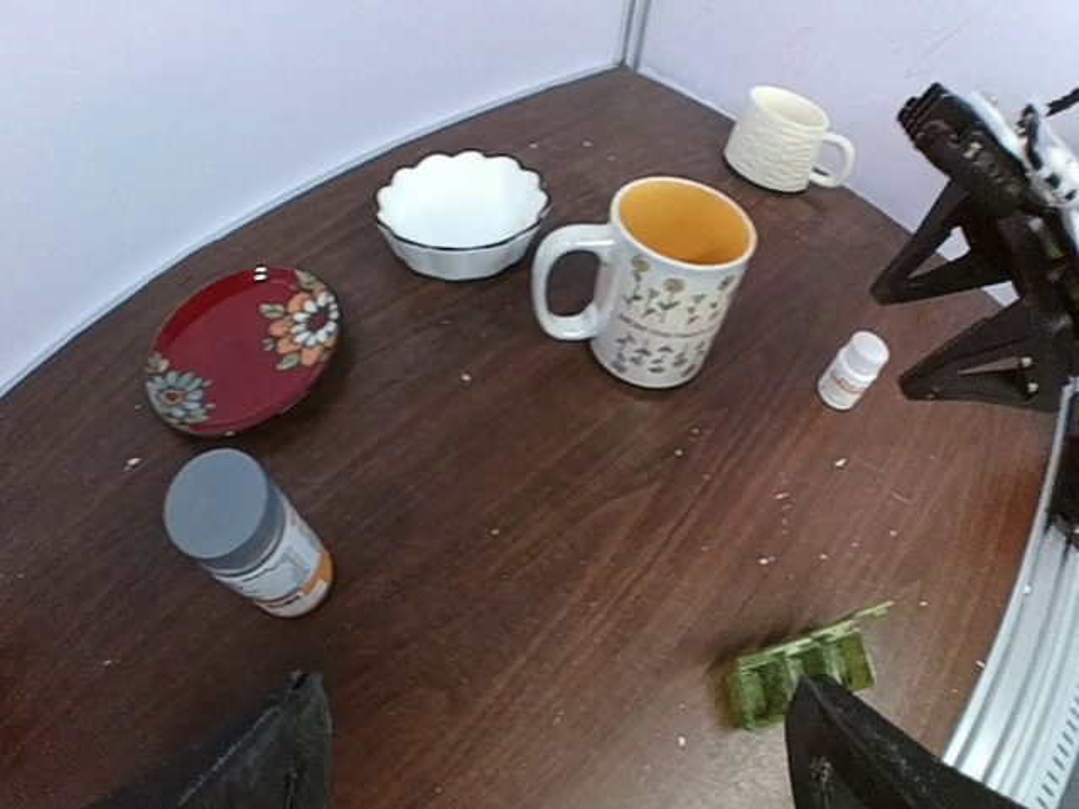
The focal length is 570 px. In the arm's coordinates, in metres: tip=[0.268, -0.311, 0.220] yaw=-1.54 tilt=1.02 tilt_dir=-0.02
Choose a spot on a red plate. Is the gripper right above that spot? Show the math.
Red plate: at (238, 354)
Where the gripper would land: (530, 745)
Error right in the picture ≈ -0.223 m
Error up in the picture ≈ 0.240 m
Picture right, in the arm's axes = (cos(yaw), sin(yaw)) = (cos(-1.54), sin(-1.54)) = (0.031, -1.000)
Picture up, in the arm's axes = (-sin(yaw), cos(yaw)) = (1.000, 0.031)
Move = error right × picture right + error up × picture up = -0.223 × (0.031, -1.000) + 0.240 × (1.000, 0.031) = (0.233, 0.230) m
Target = tip + move = (0.268, -0.311) + (0.233, 0.230) = (0.501, -0.081) m
Distance to move = √(0.233² + 0.230²) = 0.327 m
Lined up (within 0.02 m)? 0.327 ≥ 0.02, so no
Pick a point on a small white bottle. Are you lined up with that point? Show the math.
Small white bottle: at (860, 361)
Where the gripper would land: (530, 745)
Error right in the picture ≈ 0.223 m
Error up in the picture ≈ 0.229 m
Picture right, in the arm's axes = (cos(yaw), sin(yaw)) = (cos(-1.54), sin(-1.54)) = (0.031, -1.000)
Picture up, in the arm's axes = (-sin(yaw), cos(yaw)) = (1.000, 0.031)
Move = error right × picture right + error up × picture up = 0.223 × (0.031, -1.000) + 0.229 × (1.000, 0.031) = (0.236, -0.216) m
Target = tip + move = (0.268, -0.311) + (0.236, -0.216) = (0.504, -0.527) m
Distance to move = √(0.236² + (-0.216)²) = 0.320 m
Lined up (within 0.02 m)? 0.320 ≥ 0.02, so no
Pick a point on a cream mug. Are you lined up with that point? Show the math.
Cream mug: at (638, 319)
Where the gripper would land: (530, 745)
Error right in the picture ≈ 0.056 m
Error up in the picture ≈ 0.231 m
Picture right, in the arm's axes = (cos(yaw), sin(yaw)) = (cos(-1.54), sin(-1.54)) = (0.031, -1.000)
Picture up, in the arm's axes = (-sin(yaw), cos(yaw)) = (1.000, 0.031)
Move = error right × picture right + error up × picture up = 0.056 × (0.031, -1.000) + 0.231 × (1.000, 0.031) = (0.233, -0.049) m
Target = tip + move = (0.268, -0.311) + (0.233, -0.049) = (0.501, -0.360) m
Distance to move = √(0.233² + (-0.049)²) = 0.238 m
Lined up (within 0.02 m)? 0.238 ≥ 0.02, so no
